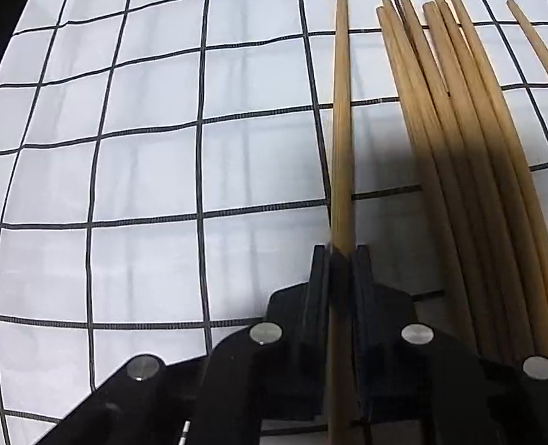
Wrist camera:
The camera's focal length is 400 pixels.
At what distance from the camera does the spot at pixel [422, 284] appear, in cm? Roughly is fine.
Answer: about 13 cm
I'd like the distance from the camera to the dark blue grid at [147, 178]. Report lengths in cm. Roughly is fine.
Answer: about 15 cm
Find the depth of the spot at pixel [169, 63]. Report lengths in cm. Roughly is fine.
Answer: about 17 cm
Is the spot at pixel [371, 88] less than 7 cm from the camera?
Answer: no
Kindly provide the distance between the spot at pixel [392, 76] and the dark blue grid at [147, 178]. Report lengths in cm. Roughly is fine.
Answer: about 11 cm
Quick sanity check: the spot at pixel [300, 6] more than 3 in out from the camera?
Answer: yes
